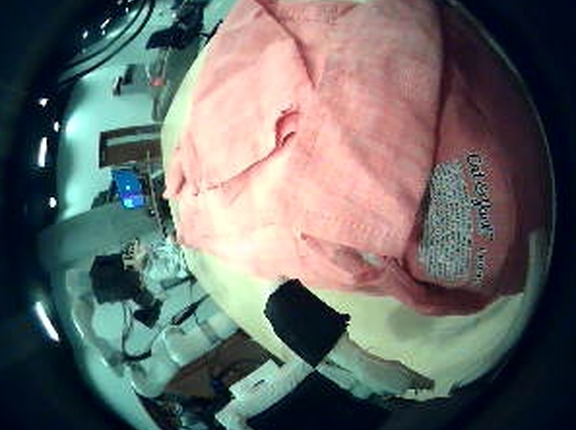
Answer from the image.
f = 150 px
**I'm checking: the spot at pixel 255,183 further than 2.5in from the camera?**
Yes.

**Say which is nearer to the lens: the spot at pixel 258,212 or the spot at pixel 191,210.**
The spot at pixel 258,212.

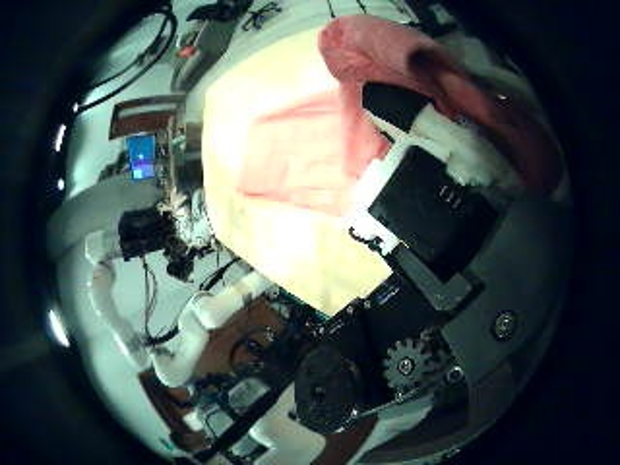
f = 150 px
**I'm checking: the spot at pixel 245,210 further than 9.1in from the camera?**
Yes.

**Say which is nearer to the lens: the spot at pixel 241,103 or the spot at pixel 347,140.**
The spot at pixel 347,140.

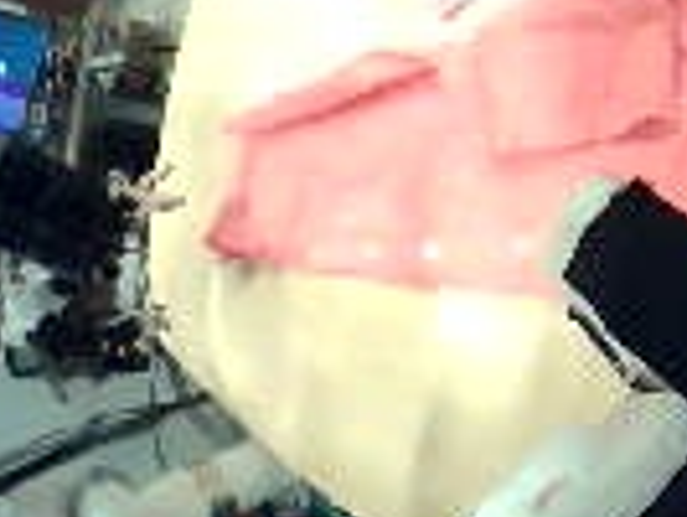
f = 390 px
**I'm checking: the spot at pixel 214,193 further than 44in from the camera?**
No.

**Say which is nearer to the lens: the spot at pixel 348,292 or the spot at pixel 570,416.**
The spot at pixel 570,416.

